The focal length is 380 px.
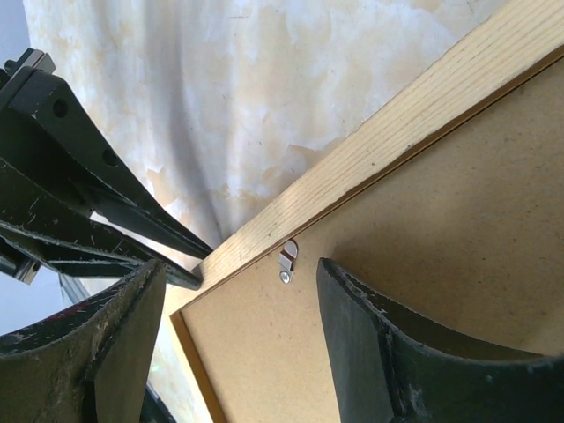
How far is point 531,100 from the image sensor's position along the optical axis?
9.4 centimetres

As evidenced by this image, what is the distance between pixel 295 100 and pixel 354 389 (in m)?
0.108

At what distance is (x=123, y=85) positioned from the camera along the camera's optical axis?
0.276 metres

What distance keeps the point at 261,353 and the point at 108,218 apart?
0.378ft

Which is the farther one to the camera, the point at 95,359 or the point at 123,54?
the point at 123,54

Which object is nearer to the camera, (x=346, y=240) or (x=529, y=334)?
(x=529, y=334)

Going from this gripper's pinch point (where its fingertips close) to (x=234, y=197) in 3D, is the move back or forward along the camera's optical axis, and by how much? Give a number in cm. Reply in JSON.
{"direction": "forward", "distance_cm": 5.5}

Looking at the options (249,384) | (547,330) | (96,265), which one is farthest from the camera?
(249,384)

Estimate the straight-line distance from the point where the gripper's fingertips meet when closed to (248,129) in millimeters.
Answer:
69

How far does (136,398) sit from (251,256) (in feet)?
0.262

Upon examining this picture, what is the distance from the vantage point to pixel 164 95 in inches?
9.22

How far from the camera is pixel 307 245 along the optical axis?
162mm

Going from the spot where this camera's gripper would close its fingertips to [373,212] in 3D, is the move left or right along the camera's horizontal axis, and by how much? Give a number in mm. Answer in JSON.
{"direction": "right", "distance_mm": 47}

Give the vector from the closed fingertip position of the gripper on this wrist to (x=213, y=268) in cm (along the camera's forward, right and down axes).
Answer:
(5.3, -2.1, 0.9)

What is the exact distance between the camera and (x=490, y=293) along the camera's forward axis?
112mm

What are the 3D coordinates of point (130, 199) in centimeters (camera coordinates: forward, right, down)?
(18.5, -7.6, -0.6)

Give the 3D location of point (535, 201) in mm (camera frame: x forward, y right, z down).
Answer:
(98, 62, -2)

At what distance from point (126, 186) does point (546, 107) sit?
0.544 feet

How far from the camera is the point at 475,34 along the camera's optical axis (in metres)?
0.093

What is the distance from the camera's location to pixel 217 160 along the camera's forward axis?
0.681 ft

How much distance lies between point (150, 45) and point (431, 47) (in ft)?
0.600

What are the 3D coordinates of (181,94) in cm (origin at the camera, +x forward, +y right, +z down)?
(21.9, -5.9, -6.8)

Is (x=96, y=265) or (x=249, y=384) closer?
(x=96, y=265)

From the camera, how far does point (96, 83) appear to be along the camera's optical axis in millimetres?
315

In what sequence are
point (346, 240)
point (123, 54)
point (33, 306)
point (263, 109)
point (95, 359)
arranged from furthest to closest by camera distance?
point (33, 306)
point (123, 54)
point (263, 109)
point (346, 240)
point (95, 359)

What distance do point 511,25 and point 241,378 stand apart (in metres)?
0.212

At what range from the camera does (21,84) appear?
0.145m
